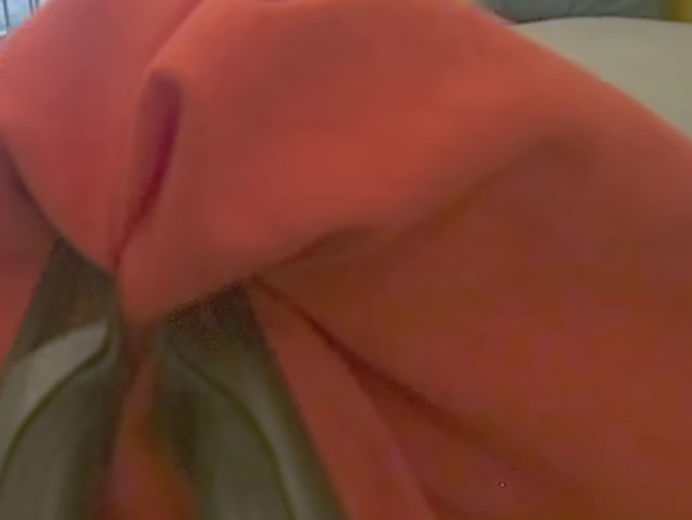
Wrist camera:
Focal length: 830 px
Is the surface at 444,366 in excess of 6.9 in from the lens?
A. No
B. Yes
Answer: A.
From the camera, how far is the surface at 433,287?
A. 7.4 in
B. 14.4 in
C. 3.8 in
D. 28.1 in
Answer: C.
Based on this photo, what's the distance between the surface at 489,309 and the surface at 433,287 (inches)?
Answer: 0.3 in
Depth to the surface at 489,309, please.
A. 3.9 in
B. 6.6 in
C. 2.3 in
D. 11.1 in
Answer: A.
